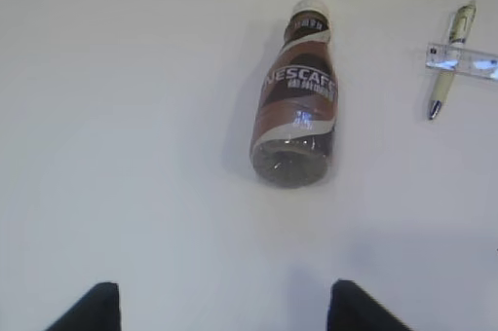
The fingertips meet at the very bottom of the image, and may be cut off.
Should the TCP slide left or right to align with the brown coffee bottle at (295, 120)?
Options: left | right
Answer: right
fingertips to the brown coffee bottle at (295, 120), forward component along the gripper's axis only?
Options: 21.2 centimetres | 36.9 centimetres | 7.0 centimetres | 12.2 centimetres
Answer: 21.2 centimetres
